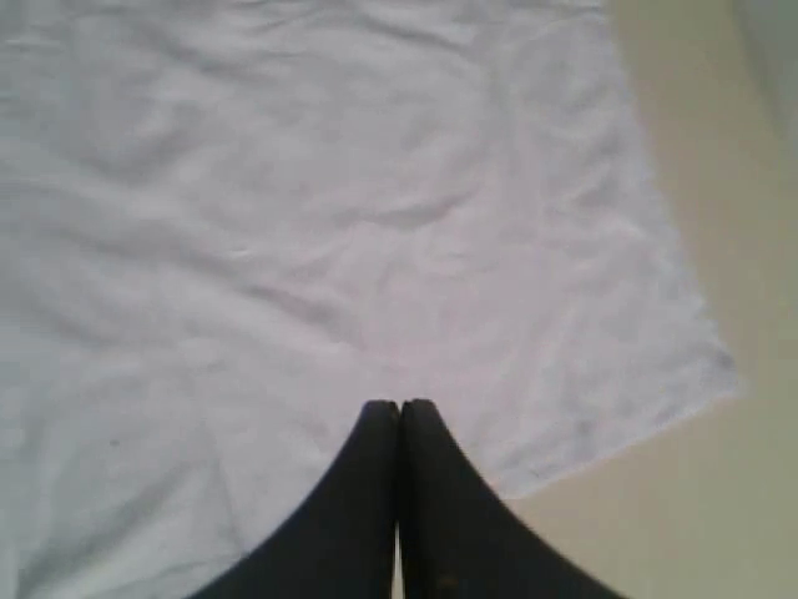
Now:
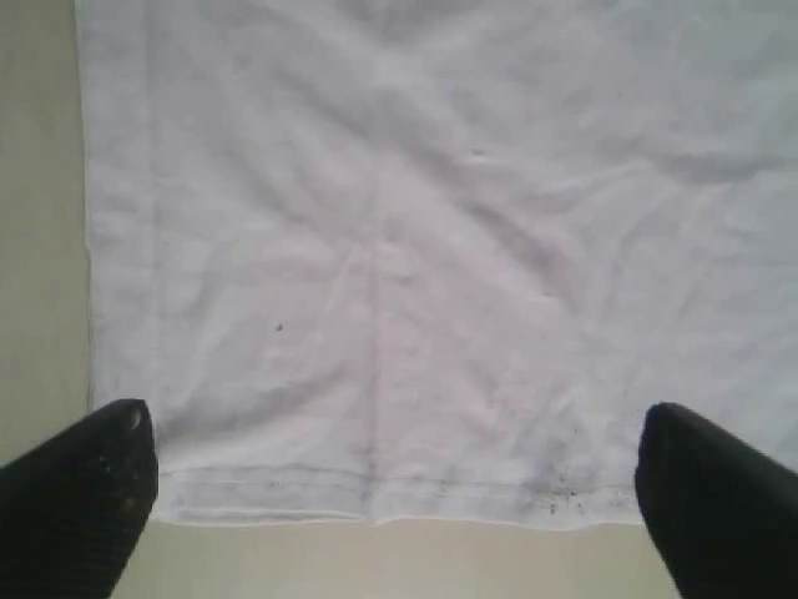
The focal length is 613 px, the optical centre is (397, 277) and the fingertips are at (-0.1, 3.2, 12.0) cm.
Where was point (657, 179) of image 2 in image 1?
[383, 232]
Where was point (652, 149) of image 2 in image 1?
[367, 213]
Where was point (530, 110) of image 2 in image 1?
[268, 207]
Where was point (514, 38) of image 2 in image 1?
[236, 158]
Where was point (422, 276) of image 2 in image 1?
[226, 358]
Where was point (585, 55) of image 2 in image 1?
[294, 158]
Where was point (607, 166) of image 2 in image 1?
[340, 233]
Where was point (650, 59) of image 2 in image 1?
[340, 150]
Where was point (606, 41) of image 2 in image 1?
[306, 145]
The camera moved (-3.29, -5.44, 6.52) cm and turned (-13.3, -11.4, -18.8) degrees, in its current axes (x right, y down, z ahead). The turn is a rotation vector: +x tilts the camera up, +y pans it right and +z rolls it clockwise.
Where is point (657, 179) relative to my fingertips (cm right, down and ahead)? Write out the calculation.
Match in image 1: (383, 232)
Lens distortion: small
With the camera's turn undone = (383, 232) rotated by (13.3, 11.4, 18.8) degrees = (547, 102)
Parallax in x = 547 - 657 = -110 px
Pixels from centre = 547 - 397 = 150 px
Depth = (focal length * move right - pixels from centre * move ahead) / parallax = (613 * (-3.29) - 150 * 6.52) / (-110) = (-2016.77 - 978) / (-110) = -2994.77 / (-110) = 27.2 cm
Right of the camera = (x - centre x) * depth / focal length = (657 - 397) * 27.2 / 613 = 11.5 cm
Down from the camera = (y - centre y) * depth / focal length = (179 - 277) * 27.2 / 613 = -4.3 cm
From the fingertips = (right, down, depth) - fingertips = (11.5, -4.3, 27.2) - (-0.1, 3.2, 12.0) = (11.6, -7.5, 15.2) cm
Would closing now pinch that exact spot? no
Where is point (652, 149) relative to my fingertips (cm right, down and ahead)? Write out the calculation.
Match in image 1: (367, 213)
Lens distortion: small
With the camera's turn undone = (367, 213) rotated by (13.3, 11.4, 18.8) degrees = (538, 77)
Parallax in x = 538 - 652 = -114 px
Pixels from centre = 538 - 397 = 141 px
Depth = (focal length * move right - pixels from centre * move ahead) / parallax = (613 * (-3.29) - 141 * 6.52) / (-114) = (-2016.77 - 919.32) / (-114) = -2936.09 / (-114) = 25.8 cm
Right of the camera ~ 10.6 cm
Down from the camera ~ -5.3 cm
From the fingertips = (right, down, depth) - fingertips = (10.6, -5.3, 25.8) - (-0.1, 3.2, 12.0) = (10.7, -8.5, 13.8) cm
Would closing now pinch that exact spot? no
